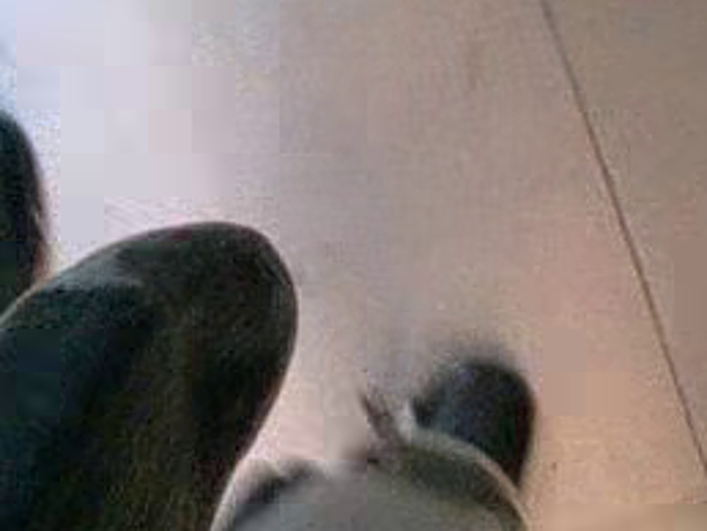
range to point (343,335)	63.7 centimeters.
farther one between point (9,414) and point (437,113)	Point (437,113).
distance from point (650,15) to point (9,414)	57.0 centimeters.
